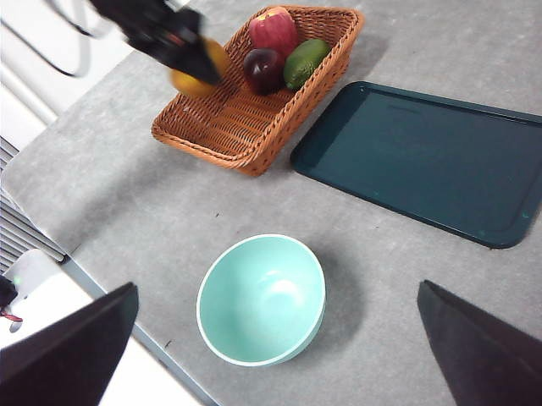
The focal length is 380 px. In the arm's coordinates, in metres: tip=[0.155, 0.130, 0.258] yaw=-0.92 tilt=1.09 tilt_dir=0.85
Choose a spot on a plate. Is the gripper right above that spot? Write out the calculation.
Plate: pixel (423, 160)
Spot straight below the gripper: below the picture
Error right in the picture ≈ 0.085 m
Error up in the picture ≈ 0.247 m
Picture right, in the arm's axes = (cos(yaw), sin(yaw)) = (cos(-0.92), sin(-0.92)) = (0.606, -0.796)
Picture up, in the arm's axes = (-sin(yaw), cos(yaw)) = (0.796, 0.606)
Move = error right · picture right + error up · picture up = 0.085 · (0.606, -0.796) + 0.247 · (0.796, 0.606) = (0.248, 0.082) m
New position = tip + move = (0.155, 0.130) + (0.248, 0.082) = (0.403, 0.212) m
Distance to move = √(0.248² + 0.082²) = 0.261 m
Lined up (within 0.02 m)? 0.261 ≥ 0.02, so no
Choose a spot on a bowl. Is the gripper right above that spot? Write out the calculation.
Bowl: pixel (260, 301)
Spot straight below the gripper: below the picture
Error right in the picture ≈ -0.104 m
Error up in the picture ≈ 0.111 m
Picture right, in the arm's axes = (cos(yaw), sin(yaw)) = (cos(-0.92), sin(-0.92)) = (0.606, -0.796)
Picture up, in the arm's axes = (-sin(yaw), cos(yaw)) = (0.796, 0.606)
Move = error right · picture right + error up · picture up = -0.104 · (0.606, -0.796) + 0.111 · (0.796, 0.606) = (0.025, 0.150) m
New position = tip + move = (0.155, 0.130) + (0.025, 0.150) = (0.180, 0.280) m
Distance to move = √(0.025² + 0.150²) = 0.152 m
Lined up (within 0.02 m)? 0.152 ≥ 0.02, so no
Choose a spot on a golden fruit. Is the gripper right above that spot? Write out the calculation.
Golden fruit: pixel (192, 84)
Spot straight below the gripper: below the picture
Error right in the picture ≈ -0.152 m
Error up in the picture ≈ 0.348 m
Picture right, in the arm's axes = (cos(yaw), sin(yaw)) = (cos(-0.92), sin(-0.92)) = (0.606, -0.796)
Picture up, in the arm's axes = (-sin(yaw), cos(yaw)) = (0.796, 0.606)
Move = error right · picture right + error up · picture up = -0.152 · (0.606, -0.796) + 0.348 · (0.796, 0.606) = (0.185, 0.332) m
New position = tip + move = (0.155, 0.130) + (0.185, 0.332) = (0.340, 0.462) m
Distance to move = √(0.185² + 0.332²) = 0.380 m
Lined up (within 0.02 m)? 0.380 ≥ 0.02, so no
